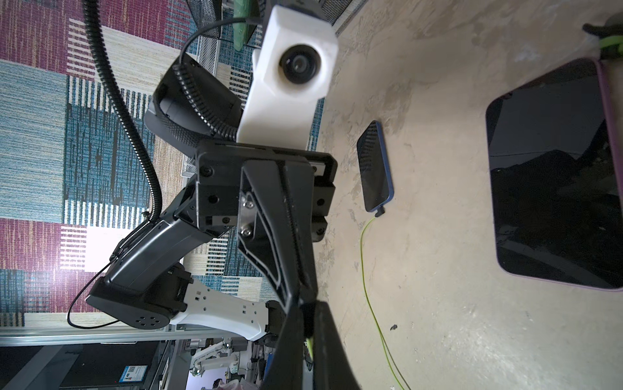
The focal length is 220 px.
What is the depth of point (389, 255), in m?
0.336
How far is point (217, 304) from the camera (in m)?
0.432
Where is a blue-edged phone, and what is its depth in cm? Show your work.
Pixel: (377, 186)
Edge pixels: (368, 125), (380, 207)
Size in pixels = √((380 − 368)² + (207 − 125)²) = 83 px
Real size ≈ 15.3 cm
Distance = focal length × real size / size in pixels = 220 × 15.3 / 83 = 40.6 cm
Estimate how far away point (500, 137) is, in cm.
20.0
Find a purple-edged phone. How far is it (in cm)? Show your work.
Pixel: (555, 150)
Edge pixels: (548, 72), (565, 282)
Size in pixels = √((565 − 548)² + (282 − 72)²) = 211 px
Real size ≈ 14.9 cm
Distance = focal length × real size / size in pixels = 220 × 14.9 / 211 = 15.5 cm
